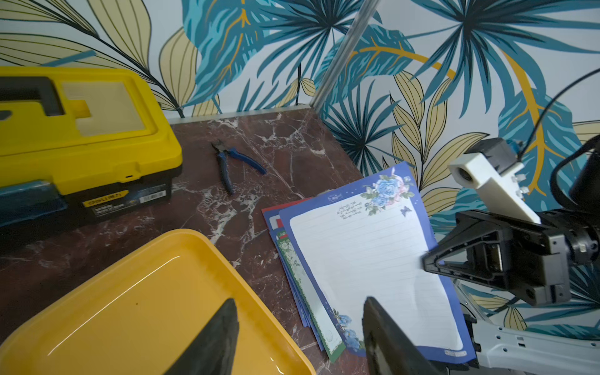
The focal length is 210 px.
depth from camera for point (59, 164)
241 mm.
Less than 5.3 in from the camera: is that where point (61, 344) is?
No.
